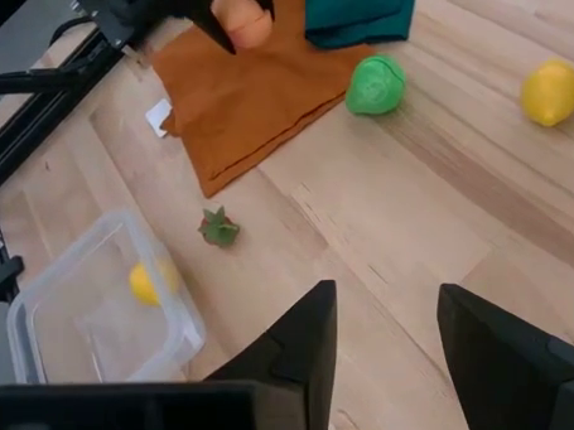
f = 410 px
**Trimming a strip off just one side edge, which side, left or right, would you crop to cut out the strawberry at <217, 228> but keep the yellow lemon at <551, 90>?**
Left

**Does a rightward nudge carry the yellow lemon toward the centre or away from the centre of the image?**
Away from the centre

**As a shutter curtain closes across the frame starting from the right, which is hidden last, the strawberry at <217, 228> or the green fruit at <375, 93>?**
The strawberry

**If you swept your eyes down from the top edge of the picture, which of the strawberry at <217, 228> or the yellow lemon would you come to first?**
The yellow lemon

